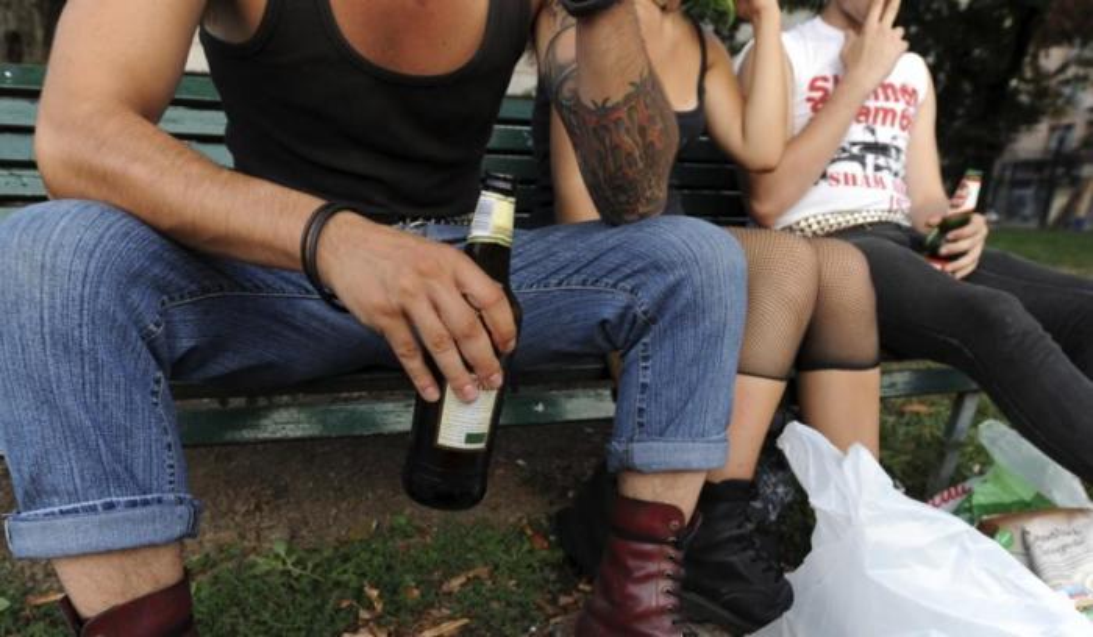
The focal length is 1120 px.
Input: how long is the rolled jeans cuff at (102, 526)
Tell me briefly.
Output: Looks like 15.6 cm.
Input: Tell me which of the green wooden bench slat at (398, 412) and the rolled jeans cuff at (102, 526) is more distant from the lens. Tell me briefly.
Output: The green wooden bench slat sits farther back.
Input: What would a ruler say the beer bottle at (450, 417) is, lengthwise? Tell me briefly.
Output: Approximately 31.7 cm.
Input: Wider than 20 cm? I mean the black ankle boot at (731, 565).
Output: No.
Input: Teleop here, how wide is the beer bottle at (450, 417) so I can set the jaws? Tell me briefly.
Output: The beer bottle at (450, 417): about 6.7 cm.
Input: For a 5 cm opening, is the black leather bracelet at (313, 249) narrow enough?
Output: No.
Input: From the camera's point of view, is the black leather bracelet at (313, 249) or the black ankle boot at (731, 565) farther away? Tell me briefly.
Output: It's the black ankle boot.
